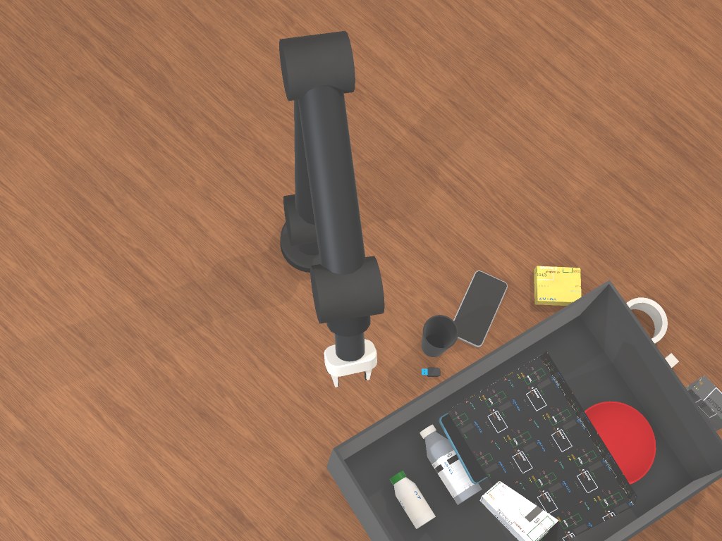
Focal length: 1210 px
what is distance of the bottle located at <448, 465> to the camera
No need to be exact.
2.3 meters
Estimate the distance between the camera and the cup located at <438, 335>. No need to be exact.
2.4 meters
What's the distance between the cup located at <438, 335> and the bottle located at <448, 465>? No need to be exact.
0.3 meters
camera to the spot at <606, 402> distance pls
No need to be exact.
2.3 meters
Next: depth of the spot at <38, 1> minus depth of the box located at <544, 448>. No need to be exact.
0.4 meters
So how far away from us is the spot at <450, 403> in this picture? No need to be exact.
2.4 meters
